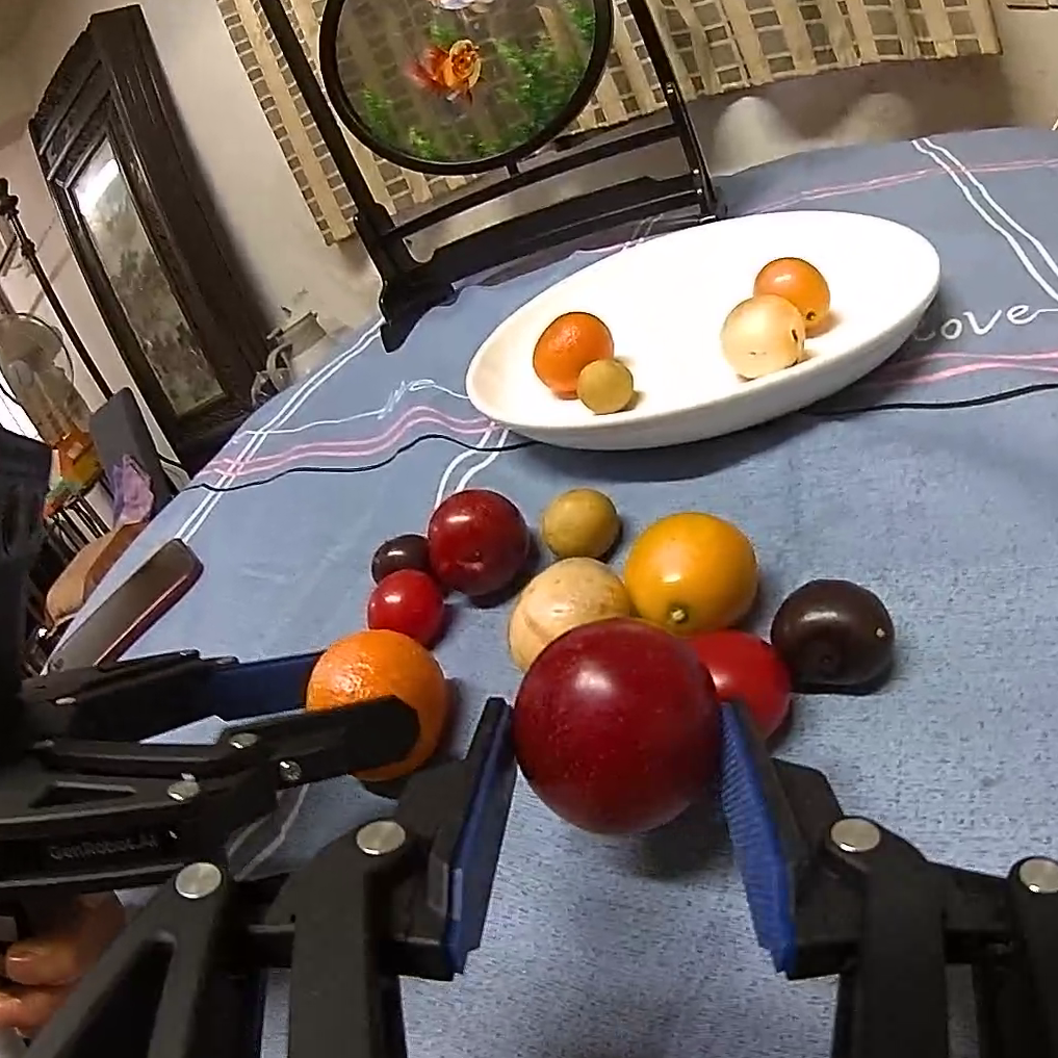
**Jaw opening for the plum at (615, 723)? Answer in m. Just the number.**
0.038

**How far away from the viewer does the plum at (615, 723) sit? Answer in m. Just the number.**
0.103

